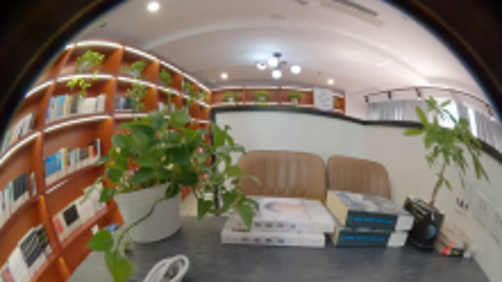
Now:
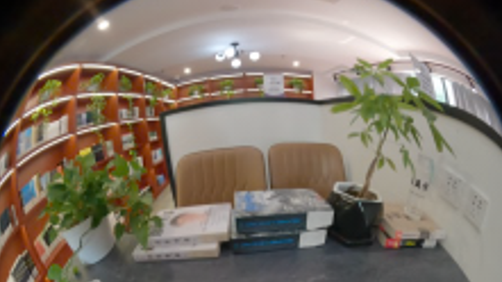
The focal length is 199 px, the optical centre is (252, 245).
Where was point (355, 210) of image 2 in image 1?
[427, 219]
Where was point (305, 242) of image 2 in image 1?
[392, 242]
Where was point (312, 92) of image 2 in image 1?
[343, 111]
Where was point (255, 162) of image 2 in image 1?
[317, 169]
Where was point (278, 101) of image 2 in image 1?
[326, 115]
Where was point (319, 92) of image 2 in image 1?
[351, 111]
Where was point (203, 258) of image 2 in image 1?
[308, 246]
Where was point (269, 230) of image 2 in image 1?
[369, 227]
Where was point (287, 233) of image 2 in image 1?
[382, 231]
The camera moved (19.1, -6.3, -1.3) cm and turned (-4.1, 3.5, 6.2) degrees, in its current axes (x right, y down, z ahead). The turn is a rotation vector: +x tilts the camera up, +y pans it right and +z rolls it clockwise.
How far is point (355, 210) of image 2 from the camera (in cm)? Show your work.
In image 1: (427, 219)
Lens distortion: too large to triangulate
Depth ≈ 36.8 cm
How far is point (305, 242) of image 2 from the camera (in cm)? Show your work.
In image 1: (392, 242)
Lens distortion: too large to triangulate
Depth ≈ 42.0 cm
